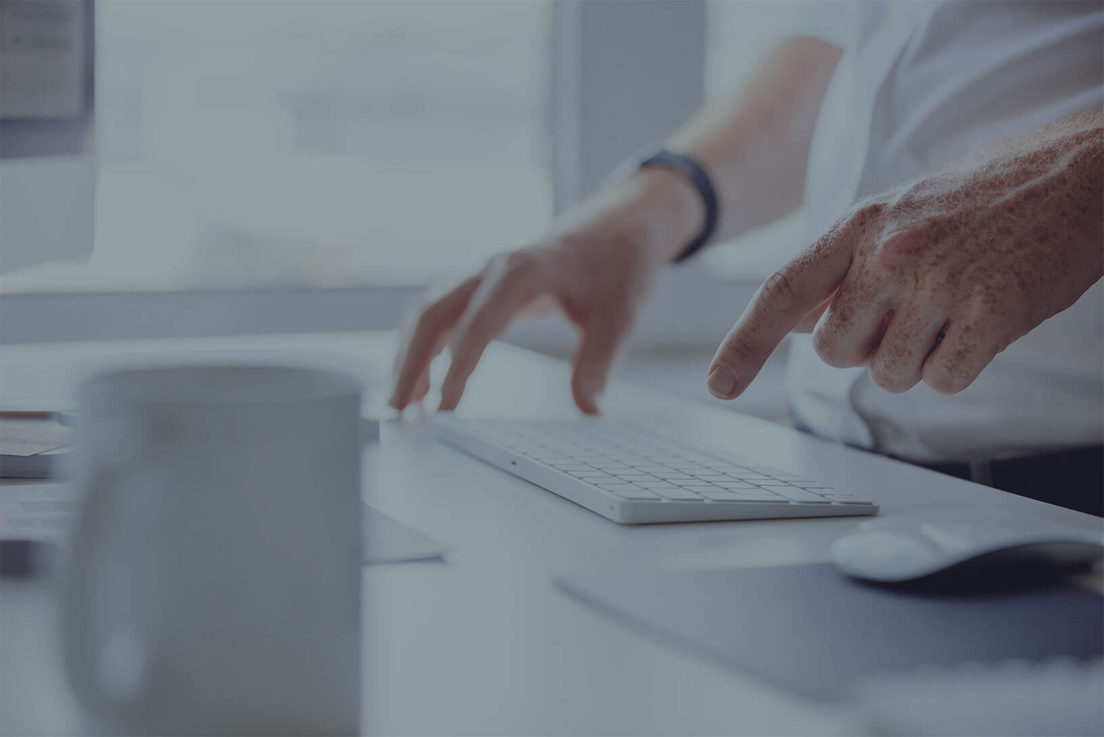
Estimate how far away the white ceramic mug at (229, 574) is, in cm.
73.5
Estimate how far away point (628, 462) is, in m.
1.085
